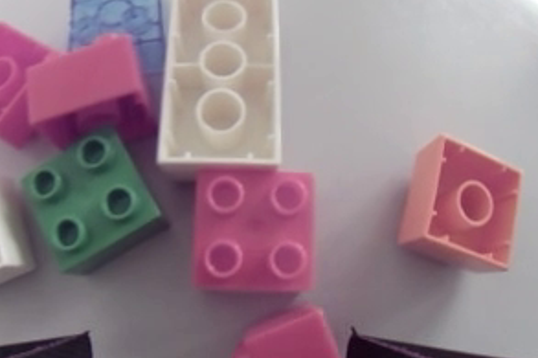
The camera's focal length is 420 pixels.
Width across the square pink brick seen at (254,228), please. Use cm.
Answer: approx. 3.1cm
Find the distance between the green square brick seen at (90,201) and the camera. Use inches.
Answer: approx. 4.3in
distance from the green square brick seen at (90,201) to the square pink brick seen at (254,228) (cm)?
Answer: approx. 4.4cm
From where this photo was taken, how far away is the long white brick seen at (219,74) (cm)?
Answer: approx. 11.4cm
